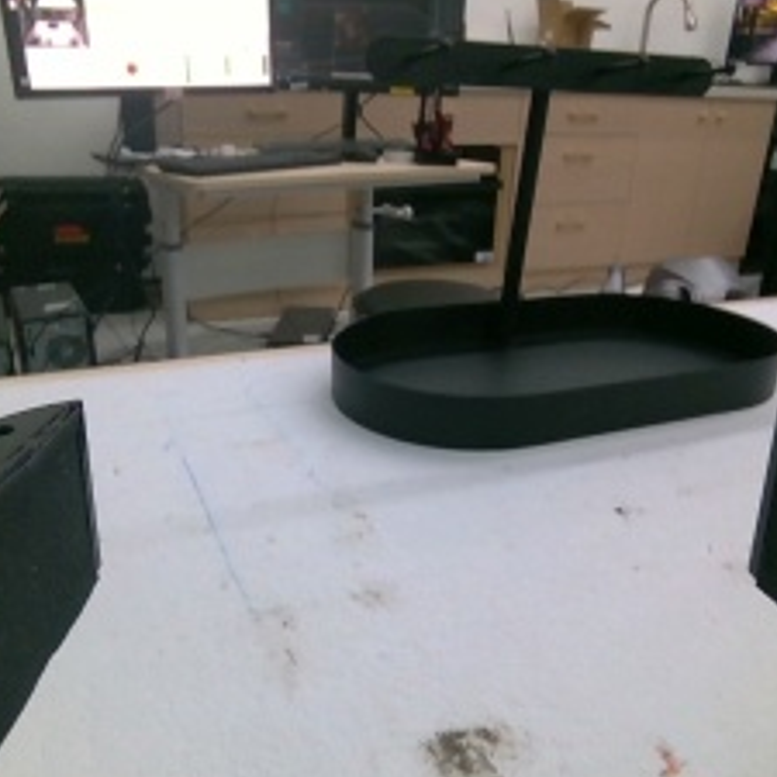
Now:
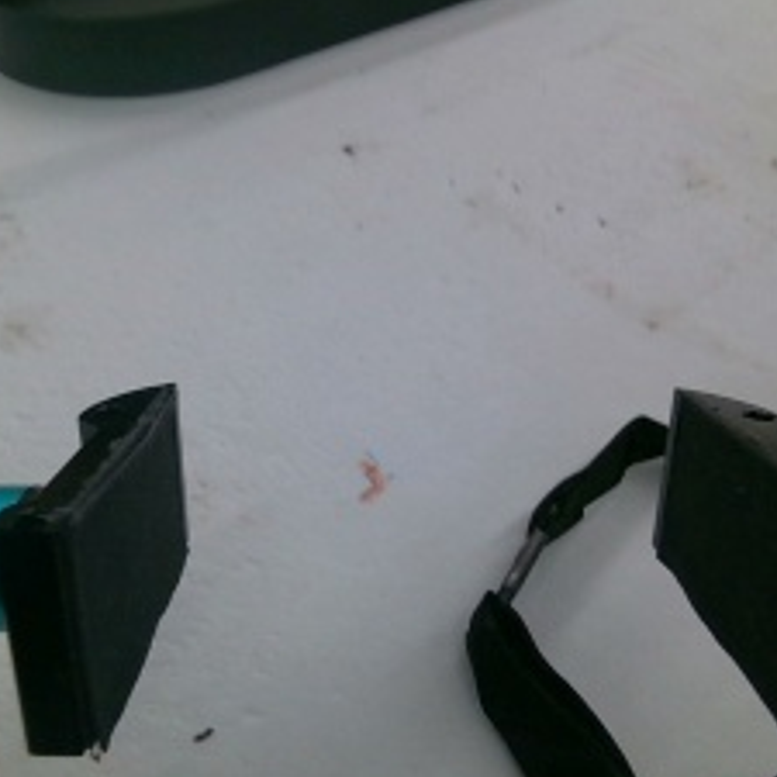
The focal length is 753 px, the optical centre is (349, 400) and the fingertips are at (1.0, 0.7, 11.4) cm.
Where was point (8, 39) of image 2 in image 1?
[358, 395]
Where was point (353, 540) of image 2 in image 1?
out of view
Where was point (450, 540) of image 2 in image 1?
out of view
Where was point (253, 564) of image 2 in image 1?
out of view
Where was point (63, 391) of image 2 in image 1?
[411, 645]
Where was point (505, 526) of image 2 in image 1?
out of view
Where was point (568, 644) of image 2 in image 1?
out of view
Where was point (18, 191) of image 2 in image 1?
[367, 500]
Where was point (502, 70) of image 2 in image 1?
[743, 470]
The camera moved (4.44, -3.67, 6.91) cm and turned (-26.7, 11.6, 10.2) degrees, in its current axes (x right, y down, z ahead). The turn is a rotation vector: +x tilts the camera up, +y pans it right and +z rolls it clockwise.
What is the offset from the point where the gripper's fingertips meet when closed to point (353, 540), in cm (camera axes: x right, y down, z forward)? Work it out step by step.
In image 1: out of view, so can't triangulate
Estimated depth ≈ 16.1 cm
Right of the camera = (x - centre x) · depth / focal length = (353 - 349) · 16.1 / 753 = 0.1 cm
Down from the camera = (y - centre y) · depth / focal length = (540 - 400) · 16.1 / 753 = 3.0 cm
From the fingertips = (right, down, depth) - fingertips = (0.1, 3.0, 16.1) - (1.0, 0.7, 11.4) = (-0.9, 2.3, 4.7) cm
Would closing now pinch that exact spot? no
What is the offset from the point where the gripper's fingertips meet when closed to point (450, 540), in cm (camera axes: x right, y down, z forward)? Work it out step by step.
In image 1: out of view, so can't triangulate
Estimated depth ≈ 16.0 cm
Right of the camera = (x - centre x) · depth / focal length = (450 - 349) · 16.0 / 753 = 2.1 cm
Down from the camera = (y - centre y) · depth / focal length = (540 - 400) · 16.0 / 753 = 3.0 cm
From the fingertips = (right, down, depth) - fingertips = (2.1, 3.0, 16.0) - (1.0, 0.7, 11.4) = (1.1, 2.3, 4.6) cm
Would closing now pinch that exact spot? no
